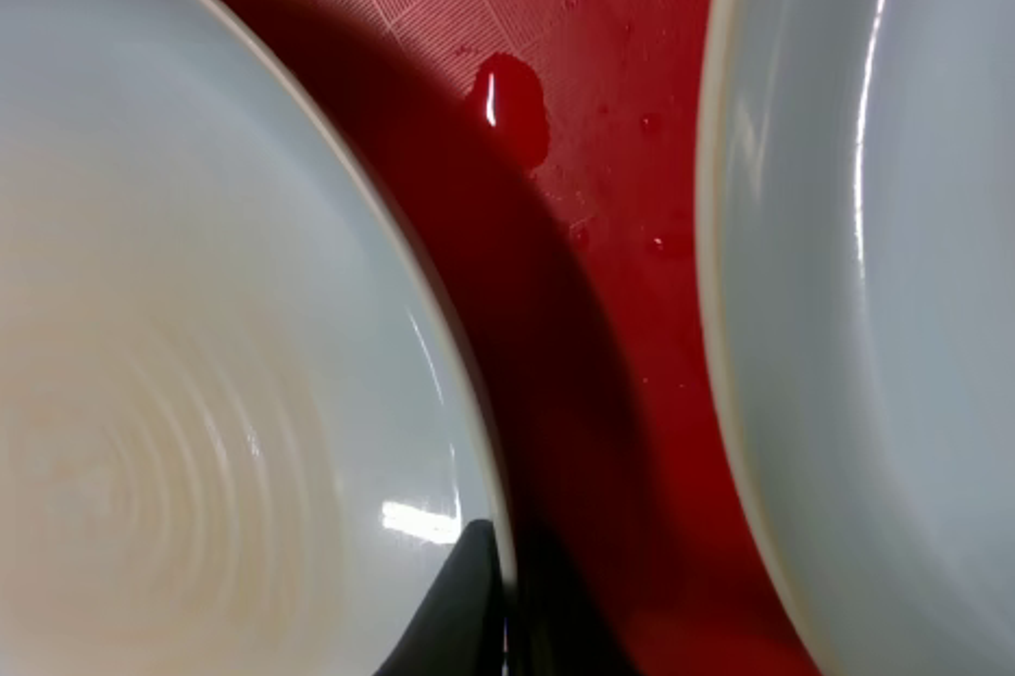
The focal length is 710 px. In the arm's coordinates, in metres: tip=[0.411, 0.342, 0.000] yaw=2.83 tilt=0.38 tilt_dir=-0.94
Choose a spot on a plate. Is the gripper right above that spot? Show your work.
Plate: at (118, 259)
Where the gripper would land: (509, 551)
Gap right in the picture ≈ -0.064 m
Gap up in the picture ≈ 0.036 m
Picture right, in the arm's axes = (cos(yaw), sin(yaw)) = (cos(2.83), sin(2.83)) = (-0.952, 0.307)
Picture up, in the arm's axes = (-sin(yaw), cos(yaw)) = (-0.307, -0.952)
Move = gap right × picture right + gap up × picture up = -0.064 × (-0.952, 0.307) + 0.036 × (-0.307, -0.952) = (0.050, -0.054) m
Goal = tip + move = (0.411, 0.342) + (0.050, -0.054) = (0.461, 0.288) m
Distance to move = √(0.050² + (-0.054)²) = 0.074 m
Lined up (within 0.02 m)? 0.074 ≥ 0.02, so no
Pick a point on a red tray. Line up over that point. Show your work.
Red tray: at (485, 27)
Where the gripper would land: (509, 551)
Gap right in the picture ≈ -0.005 m
Gap up in the picture ≈ 0.068 m
Picture right, in the arm's axes = (cos(yaw), sin(yaw)) = (cos(2.83), sin(2.83)) = (-0.952, 0.307)
Picture up, in the arm's axes = (-sin(yaw), cos(yaw)) = (-0.307, -0.952)
Move = gap right × picture right + gap up × picture up = -0.005 × (-0.952, 0.307) + 0.068 × (-0.307, -0.952) = (-0.016, -0.066) m
Goal = tip + move = (0.411, 0.342) + (-0.016, -0.066) = (0.395, 0.276) m
Distance to move = √((-0.016)² + (-0.066)²) = 0.068 m
Lined up before the move (within 0.02 m)? 0.068 ≥ 0.02, so no
